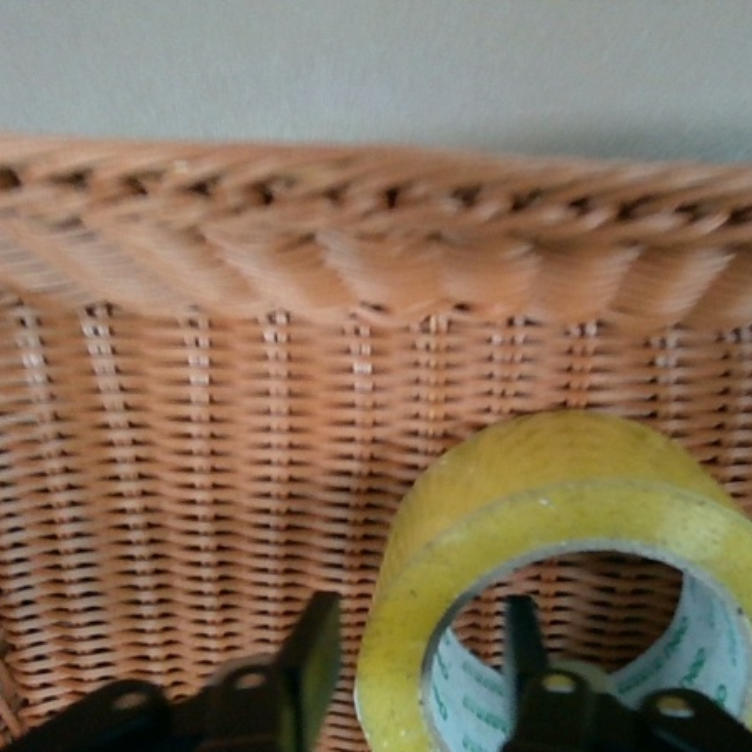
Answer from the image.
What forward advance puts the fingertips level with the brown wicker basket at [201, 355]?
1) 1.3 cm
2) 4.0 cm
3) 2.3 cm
3
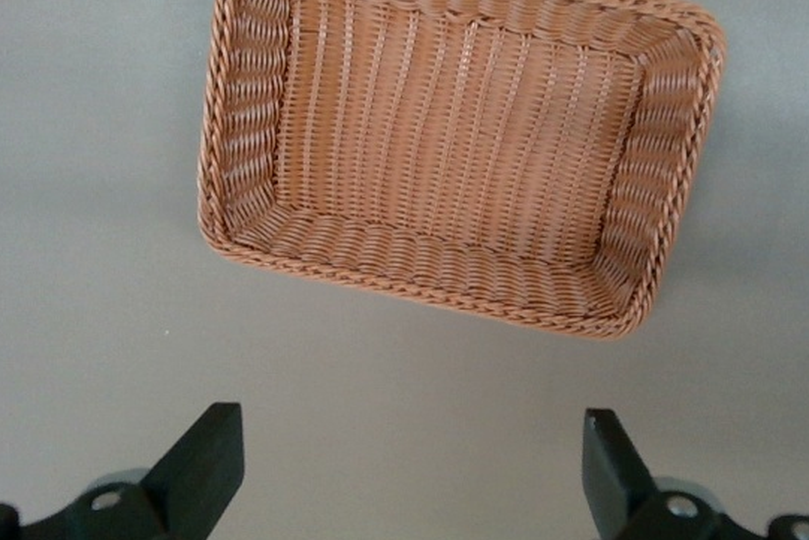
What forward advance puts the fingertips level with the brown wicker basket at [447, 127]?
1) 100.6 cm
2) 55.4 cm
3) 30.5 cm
3
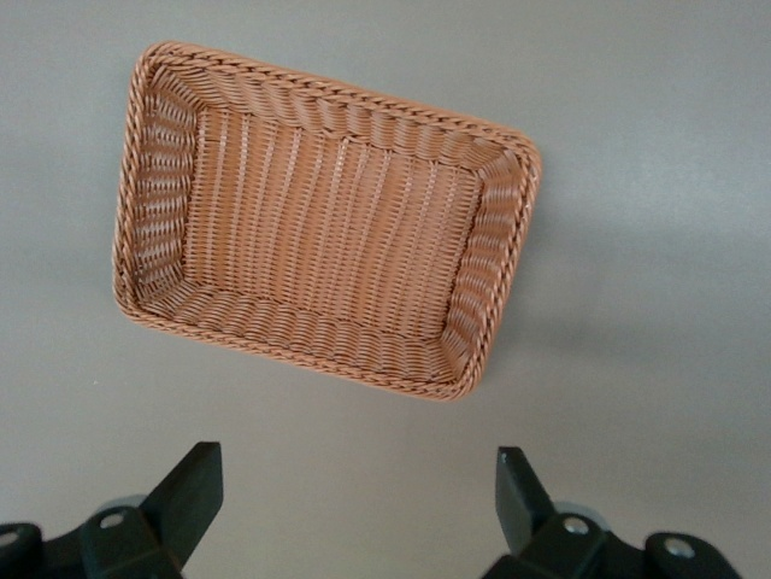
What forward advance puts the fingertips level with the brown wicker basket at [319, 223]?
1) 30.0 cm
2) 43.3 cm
1
